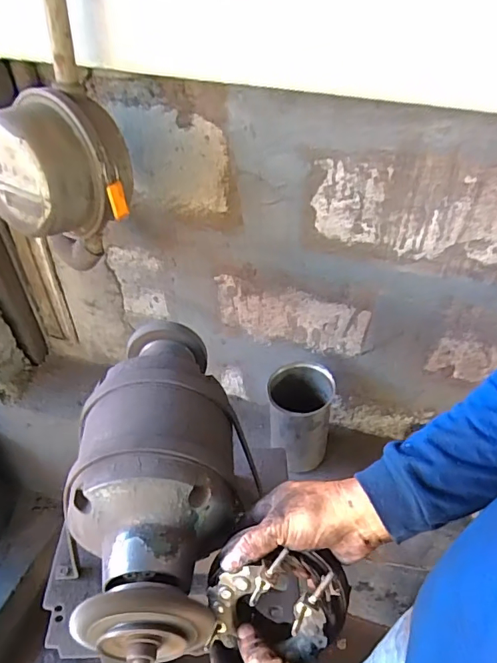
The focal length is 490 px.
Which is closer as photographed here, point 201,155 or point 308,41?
point 308,41

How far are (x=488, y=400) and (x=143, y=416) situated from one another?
302 mm

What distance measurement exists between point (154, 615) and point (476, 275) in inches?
27.81

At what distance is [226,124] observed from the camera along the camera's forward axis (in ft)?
2.74

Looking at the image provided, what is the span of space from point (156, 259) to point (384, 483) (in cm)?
75.9

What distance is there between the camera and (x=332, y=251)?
88.2 cm

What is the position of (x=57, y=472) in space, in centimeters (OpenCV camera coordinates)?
(-50.4, 38.7, 126.3)

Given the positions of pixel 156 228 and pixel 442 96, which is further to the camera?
pixel 156 228

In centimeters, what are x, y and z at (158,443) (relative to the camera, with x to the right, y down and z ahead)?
(-8.0, 10.6, 43.4)

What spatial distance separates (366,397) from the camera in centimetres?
100.6

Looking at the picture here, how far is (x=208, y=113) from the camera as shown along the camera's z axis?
854 mm

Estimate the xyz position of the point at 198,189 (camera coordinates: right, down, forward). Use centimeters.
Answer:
(-8.0, -20.6, 91.9)

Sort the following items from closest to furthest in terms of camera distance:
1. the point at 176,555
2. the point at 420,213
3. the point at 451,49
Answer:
the point at 176,555 < the point at 451,49 < the point at 420,213

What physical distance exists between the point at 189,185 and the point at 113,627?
73.1cm

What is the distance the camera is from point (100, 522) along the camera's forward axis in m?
0.41

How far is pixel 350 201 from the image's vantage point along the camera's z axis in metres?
0.84

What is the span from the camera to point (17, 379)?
46.65 inches

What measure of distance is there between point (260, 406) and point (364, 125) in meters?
0.57

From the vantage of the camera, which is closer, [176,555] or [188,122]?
[176,555]

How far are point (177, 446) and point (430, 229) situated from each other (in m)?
0.56

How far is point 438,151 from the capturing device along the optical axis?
763 mm

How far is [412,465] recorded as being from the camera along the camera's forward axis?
1.176ft

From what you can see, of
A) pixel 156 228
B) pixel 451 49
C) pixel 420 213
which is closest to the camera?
pixel 451 49
